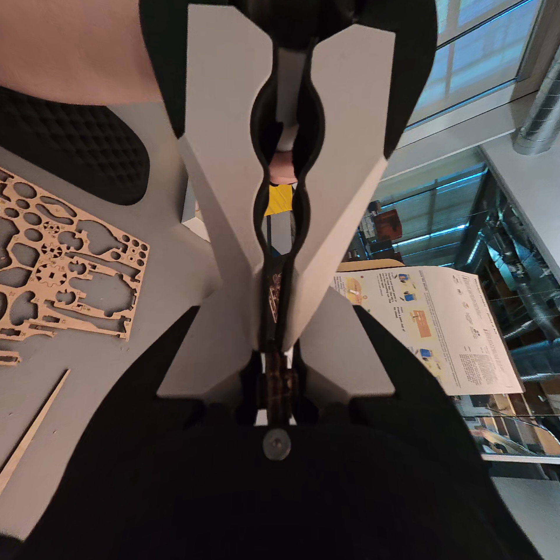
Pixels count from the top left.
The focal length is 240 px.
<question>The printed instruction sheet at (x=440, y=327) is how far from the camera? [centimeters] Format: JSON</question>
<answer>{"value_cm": 50.9}</answer>
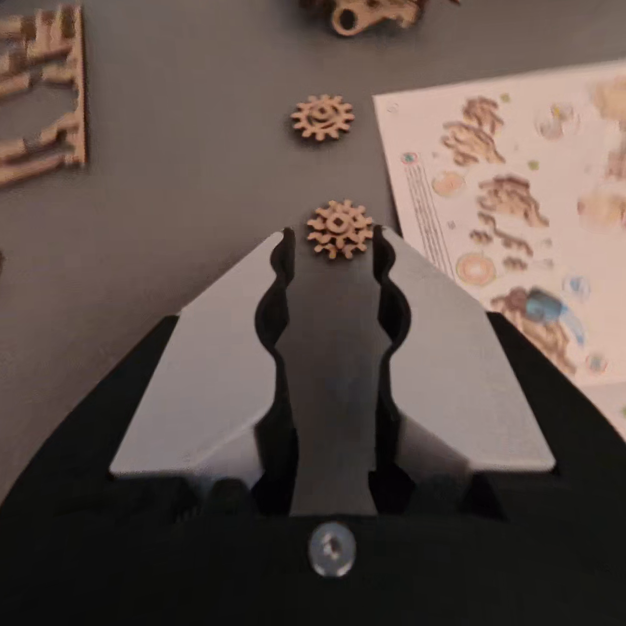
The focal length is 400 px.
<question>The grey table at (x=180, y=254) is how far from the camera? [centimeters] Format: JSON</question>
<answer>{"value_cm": 18.2}</answer>
